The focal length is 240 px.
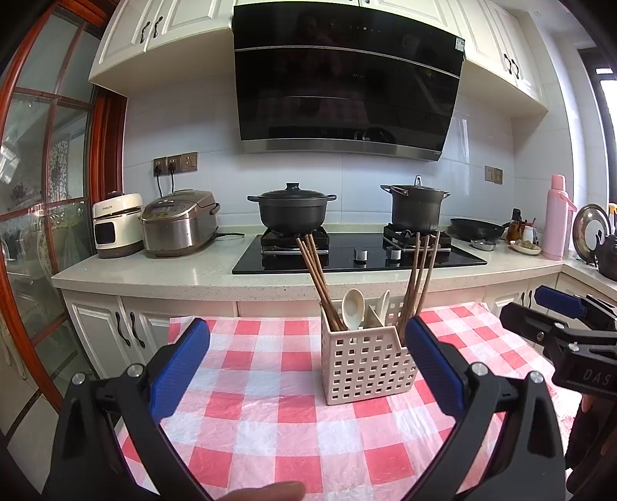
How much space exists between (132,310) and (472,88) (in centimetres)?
191.3

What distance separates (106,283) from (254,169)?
30.51 inches

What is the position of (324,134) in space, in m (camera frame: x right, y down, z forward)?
(0.066, -0.481, 0.877)

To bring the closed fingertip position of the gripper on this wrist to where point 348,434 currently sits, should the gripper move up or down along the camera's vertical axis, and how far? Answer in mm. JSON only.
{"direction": "down", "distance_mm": 212}

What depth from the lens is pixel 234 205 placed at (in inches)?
41.60

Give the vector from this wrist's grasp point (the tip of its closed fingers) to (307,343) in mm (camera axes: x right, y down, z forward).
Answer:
(-1, 151, 337)

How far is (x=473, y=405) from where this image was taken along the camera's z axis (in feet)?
0.158

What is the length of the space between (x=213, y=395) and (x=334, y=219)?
3.024 ft

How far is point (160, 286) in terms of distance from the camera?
1.683 feet

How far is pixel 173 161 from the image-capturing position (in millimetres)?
966

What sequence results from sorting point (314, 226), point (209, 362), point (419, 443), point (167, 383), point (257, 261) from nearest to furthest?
point (167, 383)
point (419, 443)
point (209, 362)
point (257, 261)
point (314, 226)

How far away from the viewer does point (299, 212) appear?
71.2 centimetres

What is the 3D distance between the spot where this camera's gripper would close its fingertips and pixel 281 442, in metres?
0.246

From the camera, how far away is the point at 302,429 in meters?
0.266

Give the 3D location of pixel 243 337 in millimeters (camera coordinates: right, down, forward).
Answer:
(-140, 183, 485)

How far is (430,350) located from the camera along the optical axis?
0.085 m

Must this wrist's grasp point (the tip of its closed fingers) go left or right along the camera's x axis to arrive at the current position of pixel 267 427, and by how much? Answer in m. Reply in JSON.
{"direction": "left", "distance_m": 0.056}

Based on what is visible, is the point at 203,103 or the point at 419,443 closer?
the point at 419,443

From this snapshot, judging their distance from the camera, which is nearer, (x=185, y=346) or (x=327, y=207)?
(x=185, y=346)

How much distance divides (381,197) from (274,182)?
0.510 metres

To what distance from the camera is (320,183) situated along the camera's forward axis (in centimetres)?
105.3

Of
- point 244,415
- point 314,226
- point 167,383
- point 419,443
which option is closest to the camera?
point 167,383

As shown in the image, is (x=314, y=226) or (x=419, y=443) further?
(x=314, y=226)

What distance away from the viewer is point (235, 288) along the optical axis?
0.521 m

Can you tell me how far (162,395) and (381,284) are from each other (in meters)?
0.526

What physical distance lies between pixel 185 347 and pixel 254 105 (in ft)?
3.025

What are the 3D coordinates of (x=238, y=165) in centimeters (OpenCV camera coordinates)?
(-31.6, -40.2, 100.7)
